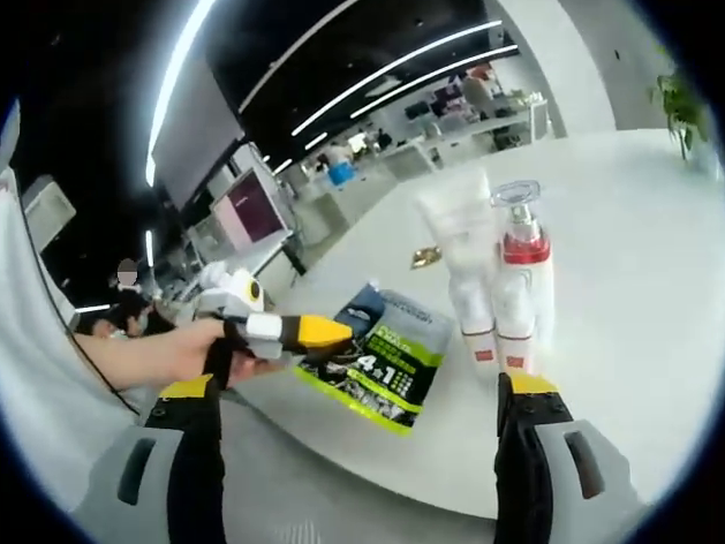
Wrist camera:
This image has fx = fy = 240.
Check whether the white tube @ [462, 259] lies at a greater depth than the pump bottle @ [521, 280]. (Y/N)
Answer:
Y
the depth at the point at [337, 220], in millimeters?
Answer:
3446 millimeters
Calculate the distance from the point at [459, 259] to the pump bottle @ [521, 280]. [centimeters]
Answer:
5.9 centimeters
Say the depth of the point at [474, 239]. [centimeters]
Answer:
17.1 centimeters
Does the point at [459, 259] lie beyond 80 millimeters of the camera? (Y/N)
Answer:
Y
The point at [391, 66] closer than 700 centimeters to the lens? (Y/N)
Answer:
Y
